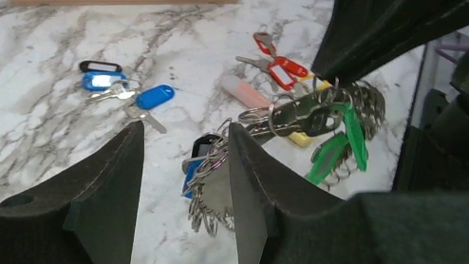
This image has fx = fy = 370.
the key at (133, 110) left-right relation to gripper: left
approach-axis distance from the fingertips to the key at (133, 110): 149 millimeters
